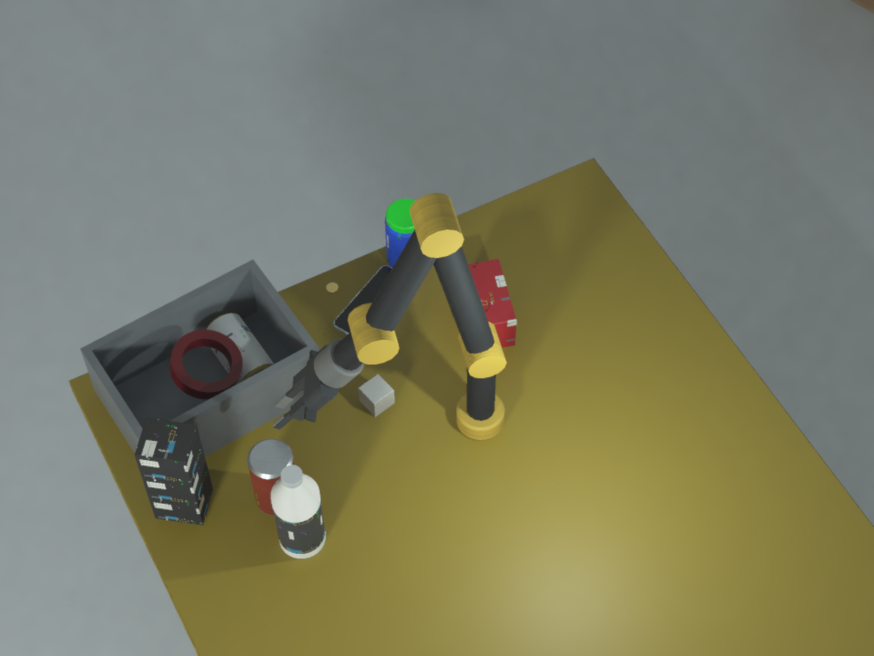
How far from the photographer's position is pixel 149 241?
364.1 centimetres

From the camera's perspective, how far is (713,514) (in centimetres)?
240.4

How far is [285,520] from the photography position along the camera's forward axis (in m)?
2.276

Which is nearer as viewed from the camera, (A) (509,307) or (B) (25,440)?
(A) (509,307)

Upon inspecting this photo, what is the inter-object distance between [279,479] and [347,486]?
0.184 metres

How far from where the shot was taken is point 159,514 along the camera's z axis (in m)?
2.393

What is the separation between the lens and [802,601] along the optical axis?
2.325 meters

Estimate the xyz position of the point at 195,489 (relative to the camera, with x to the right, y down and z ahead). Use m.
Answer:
(-0.347, 0.232, 2.321)

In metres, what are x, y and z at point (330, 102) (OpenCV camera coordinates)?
(-0.256, -0.539, 3.870)

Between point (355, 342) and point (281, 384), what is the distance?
34.1 cm

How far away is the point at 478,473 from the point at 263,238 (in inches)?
53.05

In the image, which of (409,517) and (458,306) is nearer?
(458,306)

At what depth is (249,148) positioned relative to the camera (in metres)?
3.791

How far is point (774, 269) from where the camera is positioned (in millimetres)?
3583

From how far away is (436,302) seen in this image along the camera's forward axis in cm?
262.4

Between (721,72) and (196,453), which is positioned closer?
(196,453)

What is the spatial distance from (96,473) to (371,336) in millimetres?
1372
